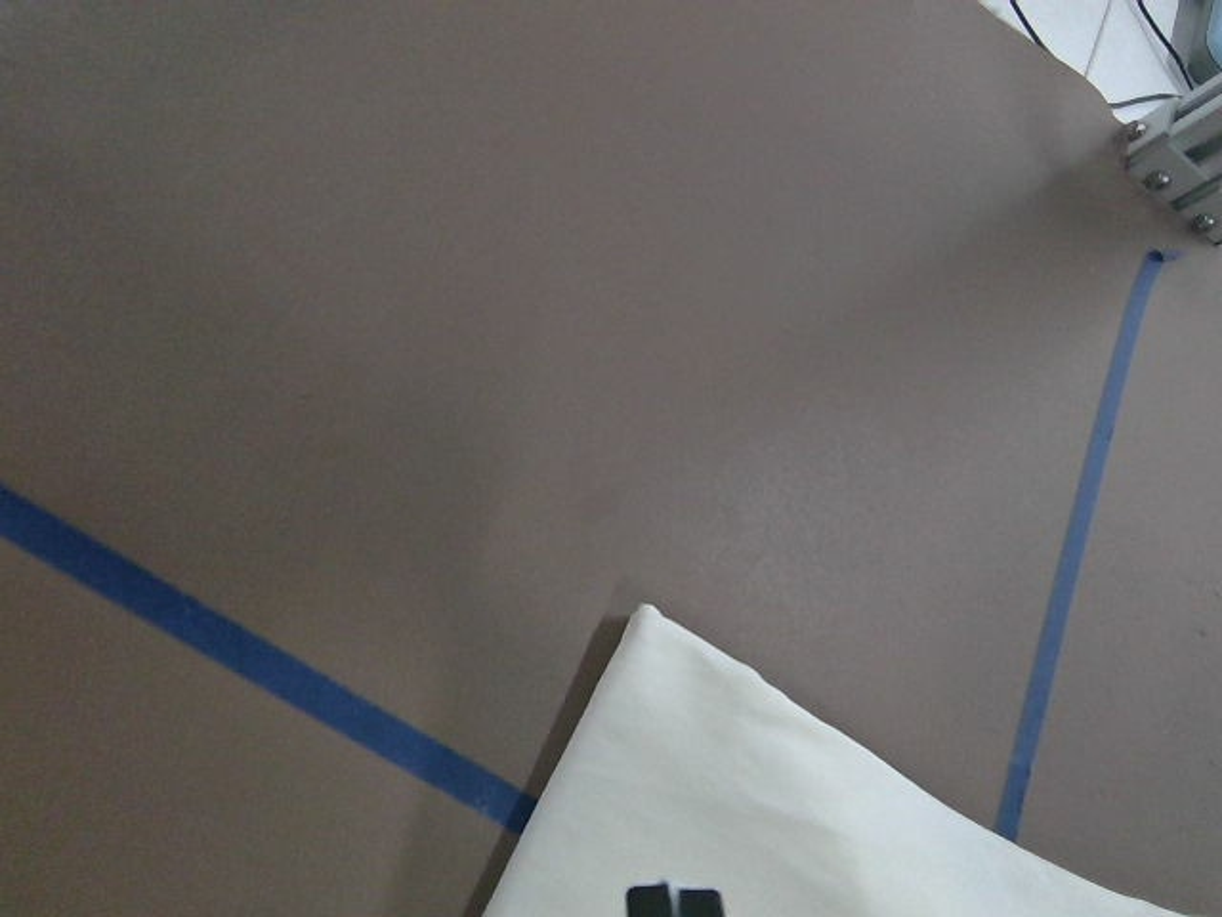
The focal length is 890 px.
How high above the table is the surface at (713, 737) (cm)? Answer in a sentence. Its height is 0.0 cm.
